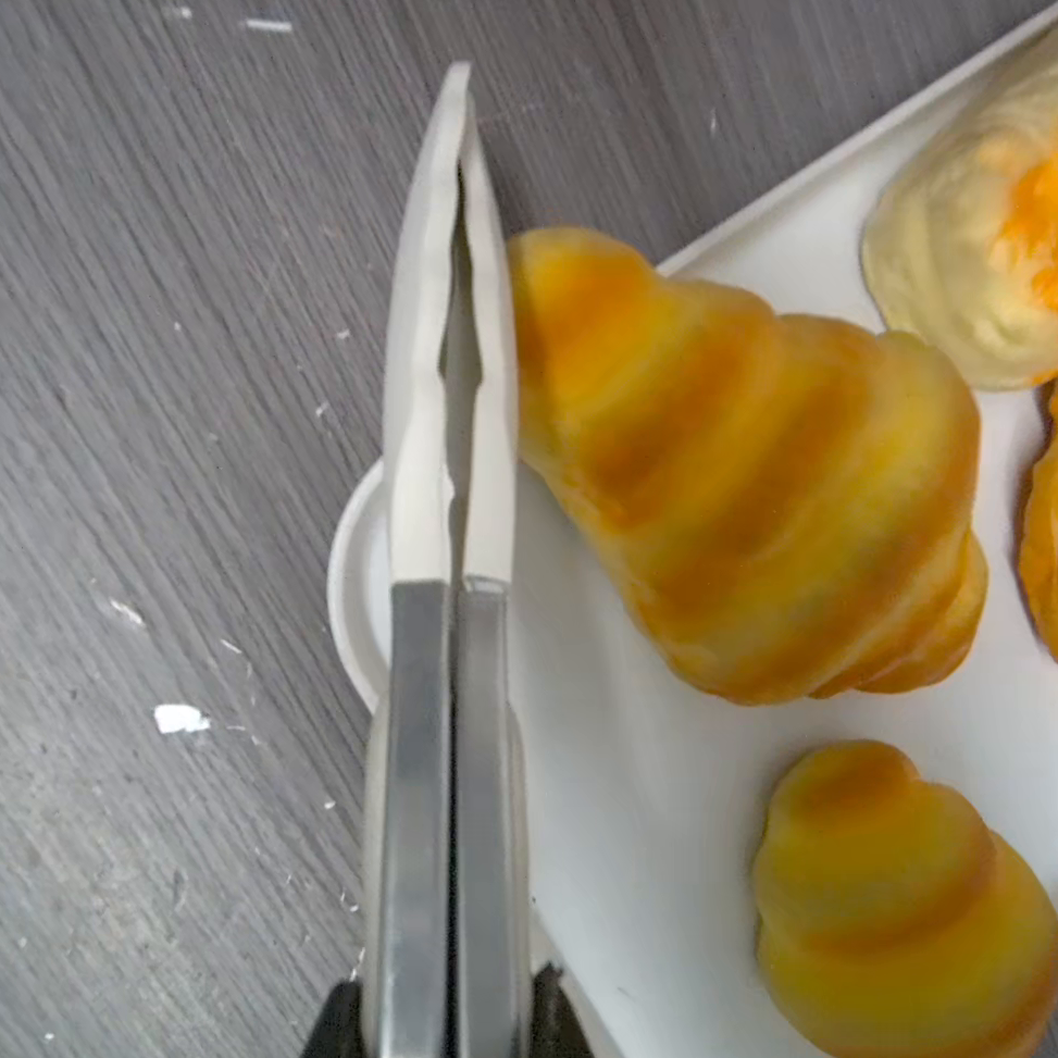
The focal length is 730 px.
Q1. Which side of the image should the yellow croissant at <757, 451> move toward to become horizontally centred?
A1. Left.

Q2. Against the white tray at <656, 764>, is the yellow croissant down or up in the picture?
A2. Up.

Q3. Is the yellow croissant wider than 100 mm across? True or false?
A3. False.

